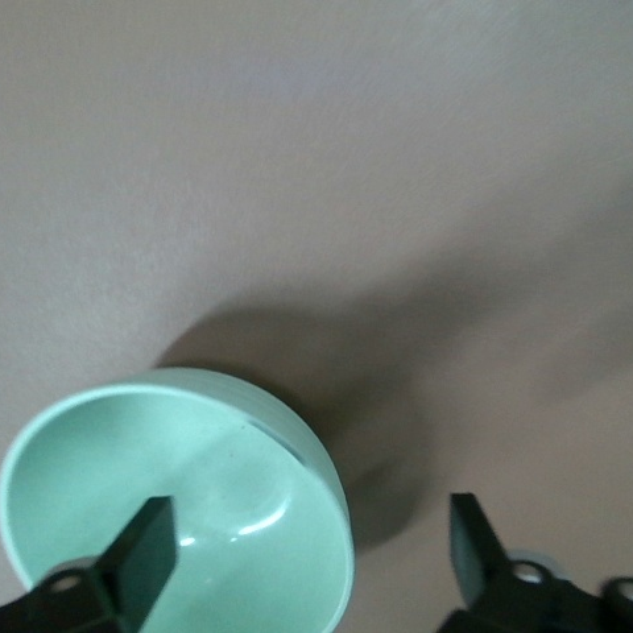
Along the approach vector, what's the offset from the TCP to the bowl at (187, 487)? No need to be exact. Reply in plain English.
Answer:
In the pointing direction, the distance still to close between the jaws and the bowl at (187, 487) is 6 cm.
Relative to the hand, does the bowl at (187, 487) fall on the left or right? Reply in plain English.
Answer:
The bowl at (187, 487) lies to the gripper's left.
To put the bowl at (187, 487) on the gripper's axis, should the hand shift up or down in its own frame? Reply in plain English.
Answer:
For pointing at the bowl at (187, 487), the required vertical shift in the gripper's frame is down.
